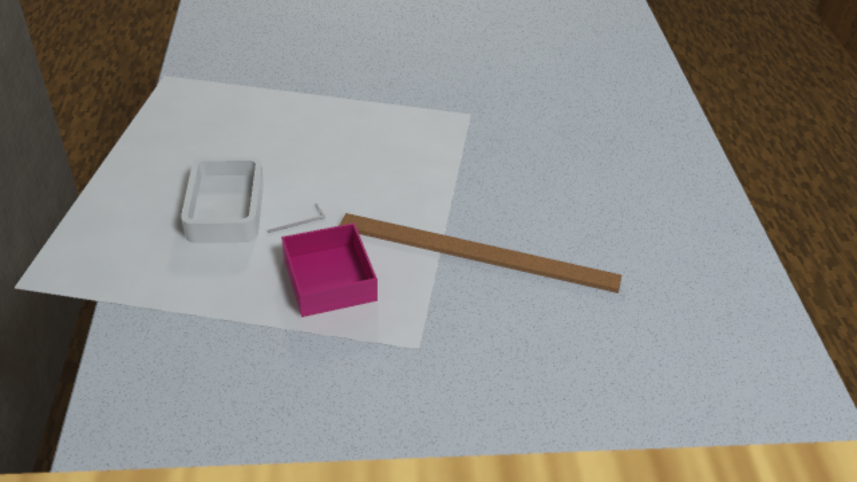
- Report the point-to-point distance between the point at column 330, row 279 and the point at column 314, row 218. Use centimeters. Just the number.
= 8.7
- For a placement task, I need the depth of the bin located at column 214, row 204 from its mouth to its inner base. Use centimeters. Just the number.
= 2.0
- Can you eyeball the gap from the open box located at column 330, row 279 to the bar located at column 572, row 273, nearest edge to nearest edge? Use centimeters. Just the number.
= 1.5
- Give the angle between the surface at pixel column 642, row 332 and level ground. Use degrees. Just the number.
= 0
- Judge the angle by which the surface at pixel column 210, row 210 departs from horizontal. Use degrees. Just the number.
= 0
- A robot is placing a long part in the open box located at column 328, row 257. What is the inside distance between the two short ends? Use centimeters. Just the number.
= 7.6
